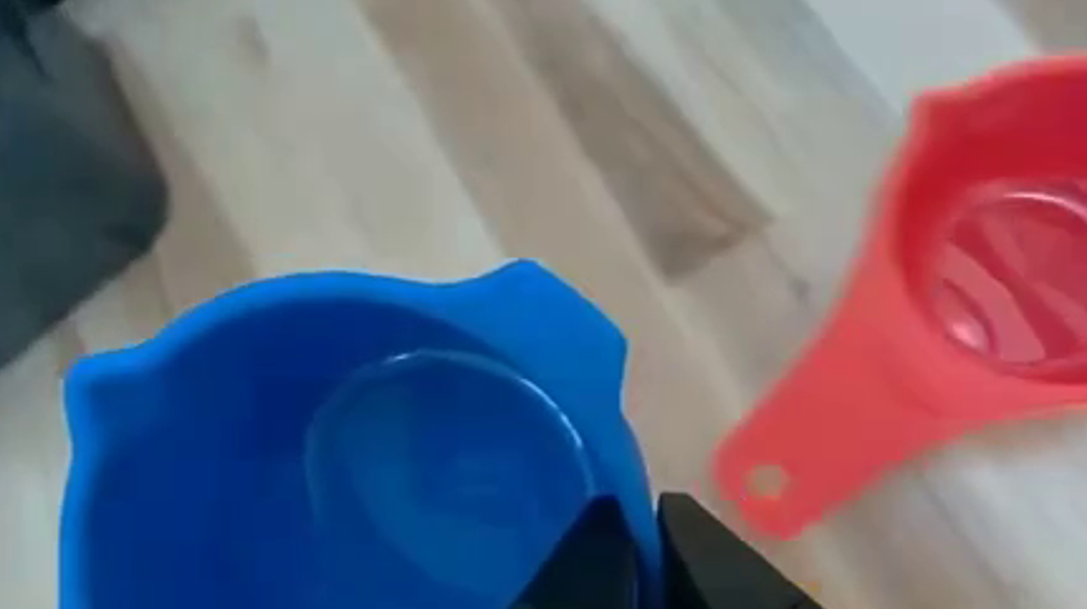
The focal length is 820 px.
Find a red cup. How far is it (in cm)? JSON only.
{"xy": [1085, 213], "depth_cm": 22.0}
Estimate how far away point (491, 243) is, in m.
0.29
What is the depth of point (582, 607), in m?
0.07
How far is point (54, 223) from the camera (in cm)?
30.1
